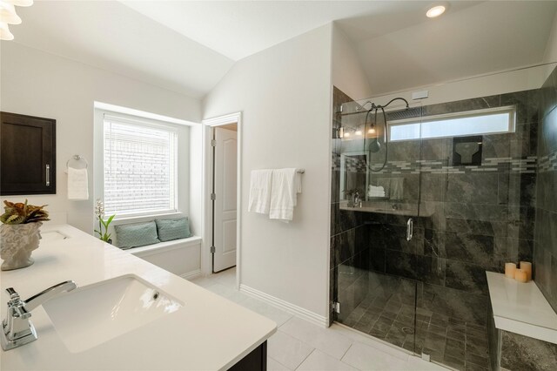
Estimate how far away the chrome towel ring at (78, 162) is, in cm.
245.3
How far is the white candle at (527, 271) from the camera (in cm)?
211.0
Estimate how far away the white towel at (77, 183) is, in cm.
235.0
